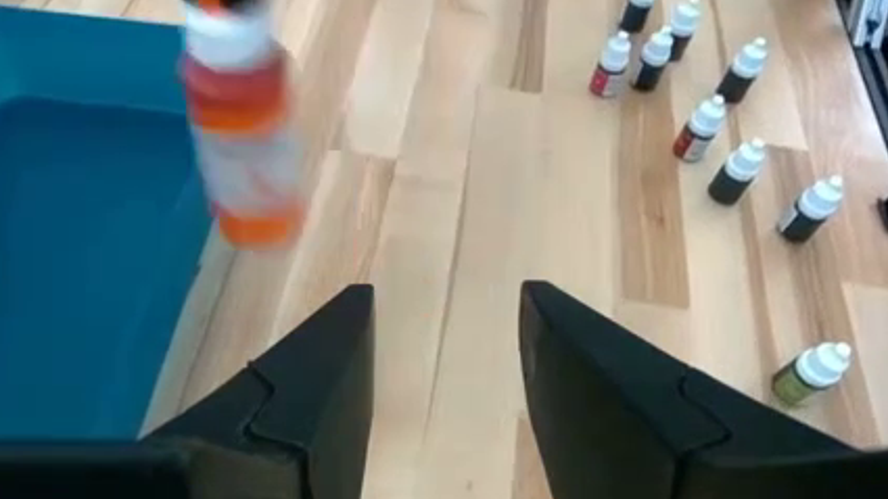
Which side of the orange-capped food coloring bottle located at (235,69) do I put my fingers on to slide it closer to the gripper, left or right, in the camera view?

Left

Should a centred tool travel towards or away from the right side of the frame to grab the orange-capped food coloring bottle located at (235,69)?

Away from

